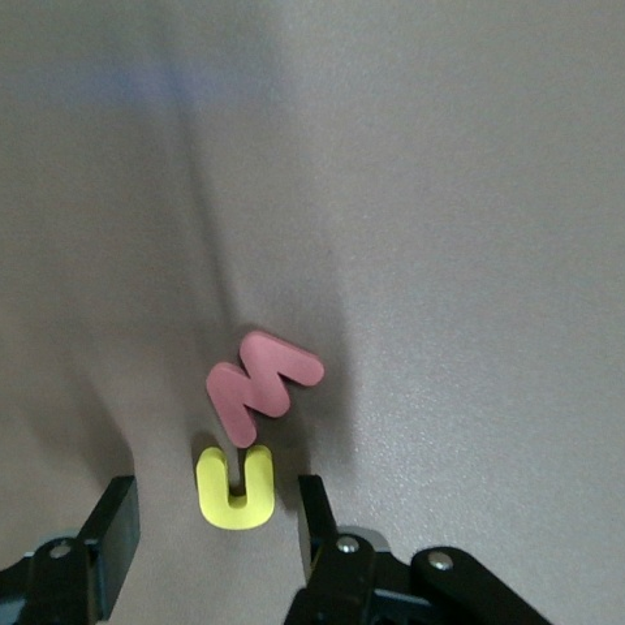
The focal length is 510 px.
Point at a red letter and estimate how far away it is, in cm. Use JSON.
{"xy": [261, 380], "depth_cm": 15.0}
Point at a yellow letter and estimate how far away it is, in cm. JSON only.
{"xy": [236, 490], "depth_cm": 16.0}
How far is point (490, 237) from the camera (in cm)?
15.0
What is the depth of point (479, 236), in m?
0.15
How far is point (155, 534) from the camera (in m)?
0.17
